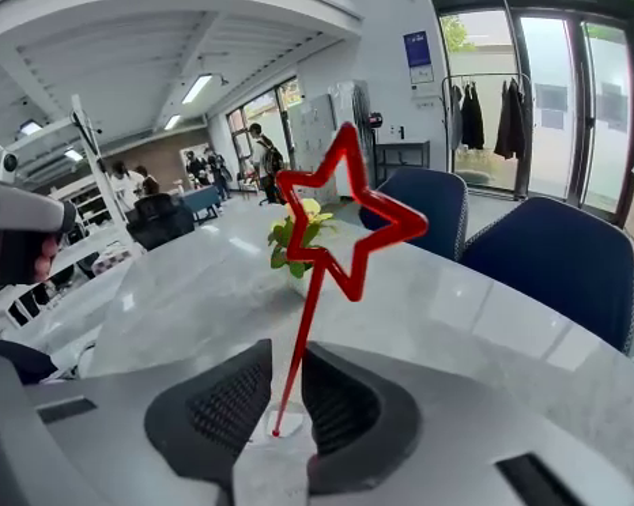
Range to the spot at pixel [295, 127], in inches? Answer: 151.0 inches
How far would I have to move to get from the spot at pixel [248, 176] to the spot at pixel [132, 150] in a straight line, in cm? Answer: 395.5 centimeters
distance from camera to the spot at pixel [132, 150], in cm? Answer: 446.2 centimeters
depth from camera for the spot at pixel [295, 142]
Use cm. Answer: 404.9 centimeters
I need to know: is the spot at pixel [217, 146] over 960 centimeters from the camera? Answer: no
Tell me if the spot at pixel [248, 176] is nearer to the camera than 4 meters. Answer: no
